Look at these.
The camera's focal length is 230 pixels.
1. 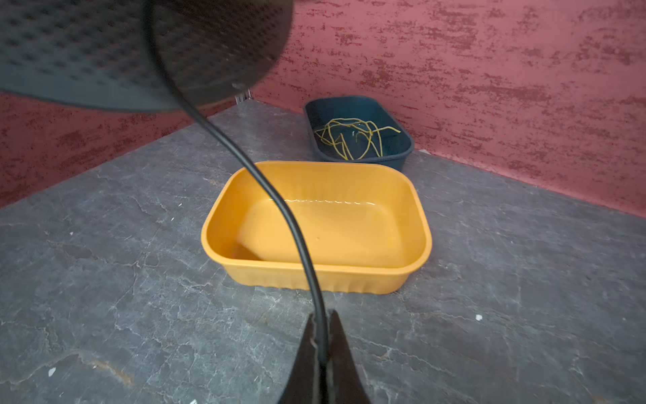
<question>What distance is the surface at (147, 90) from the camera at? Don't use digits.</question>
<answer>Eight centimetres.</answer>
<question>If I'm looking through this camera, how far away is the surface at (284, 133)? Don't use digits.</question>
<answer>Fifty-four centimetres.</answer>
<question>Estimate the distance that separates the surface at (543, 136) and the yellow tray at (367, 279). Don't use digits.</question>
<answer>Thirty-nine centimetres.</answer>
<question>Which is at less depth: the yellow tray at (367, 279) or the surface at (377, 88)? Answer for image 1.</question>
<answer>The yellow tray at (367, 279).</answer>
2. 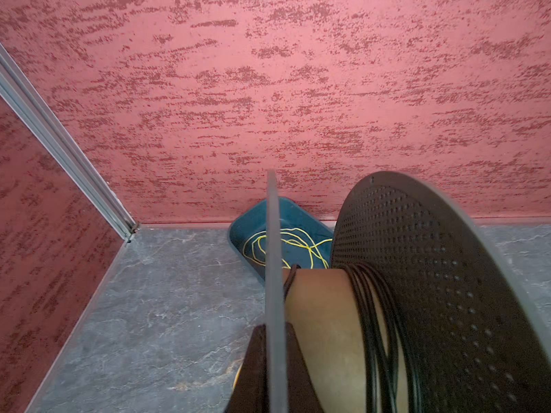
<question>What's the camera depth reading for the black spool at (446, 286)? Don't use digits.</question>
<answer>Eight centimetres.</answer>
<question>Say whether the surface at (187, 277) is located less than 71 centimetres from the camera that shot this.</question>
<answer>Yep.</answer>
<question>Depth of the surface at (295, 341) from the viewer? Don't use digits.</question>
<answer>Eight centimetres.</answer>
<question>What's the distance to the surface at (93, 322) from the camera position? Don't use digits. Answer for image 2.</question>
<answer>Forty-five centimetres.</answer>
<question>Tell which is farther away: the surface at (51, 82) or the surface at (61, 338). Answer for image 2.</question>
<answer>The surface at (61, 338).</answer>
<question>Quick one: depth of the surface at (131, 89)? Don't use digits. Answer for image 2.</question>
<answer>Thirty-nine centimetres.</answer>
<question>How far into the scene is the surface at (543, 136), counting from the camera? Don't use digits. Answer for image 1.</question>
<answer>Thirty-seven centimetres.</answer>
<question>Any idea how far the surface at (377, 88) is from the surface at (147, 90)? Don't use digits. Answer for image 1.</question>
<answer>Forty-eight centimetres.</answer>
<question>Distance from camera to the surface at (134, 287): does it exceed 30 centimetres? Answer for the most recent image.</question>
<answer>Yep.</answer>
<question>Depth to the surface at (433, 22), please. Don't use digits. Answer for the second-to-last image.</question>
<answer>Thirty-seven centimetres.</answer>
